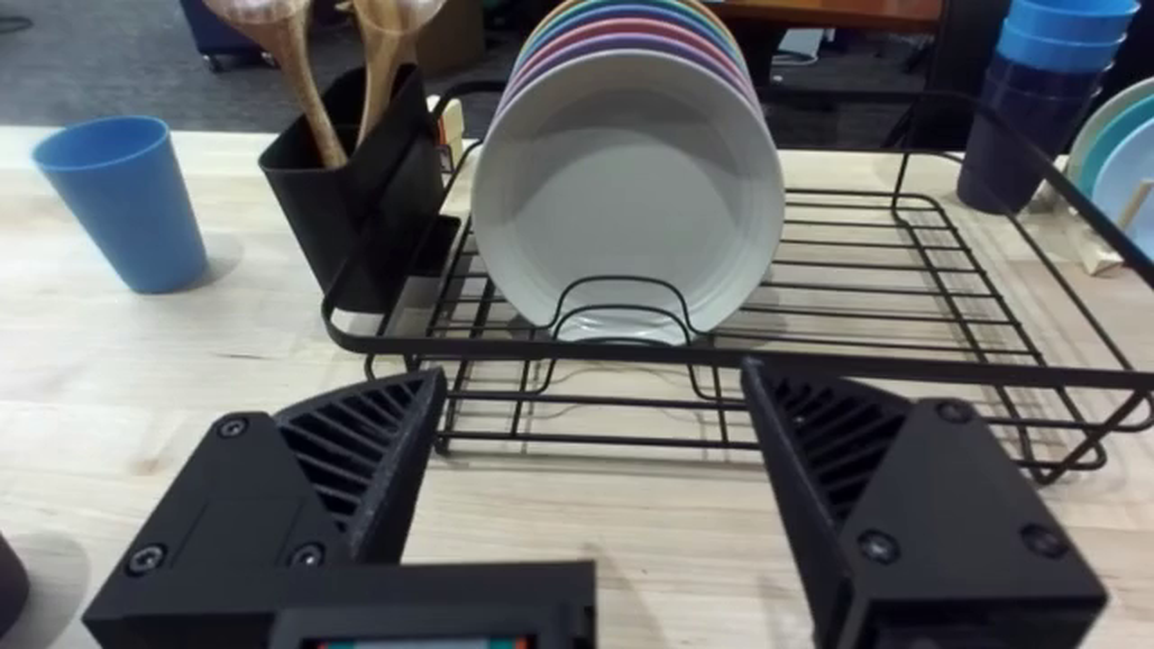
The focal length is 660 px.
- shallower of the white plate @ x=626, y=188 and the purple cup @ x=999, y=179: The white plate
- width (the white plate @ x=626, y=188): 0.172 meters
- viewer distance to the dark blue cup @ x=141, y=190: 0.413 meters
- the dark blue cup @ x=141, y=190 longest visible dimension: 0.117 meters
